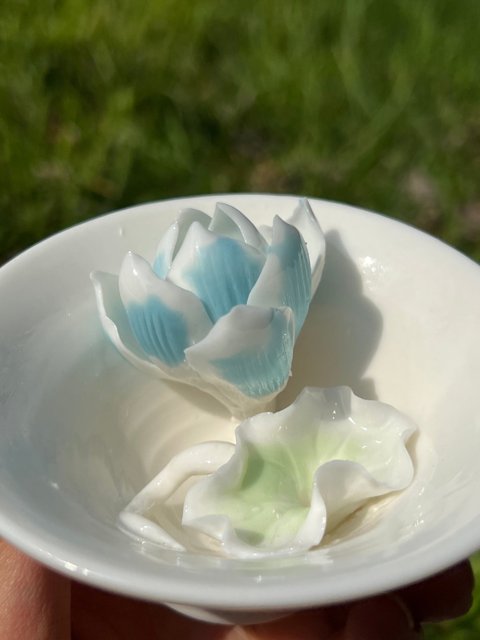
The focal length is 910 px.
**Question:** How far from the camera would you say the blue-tipped petal at pixel (285, 274) is?
**Answer:** Approx. 12.5 cm.

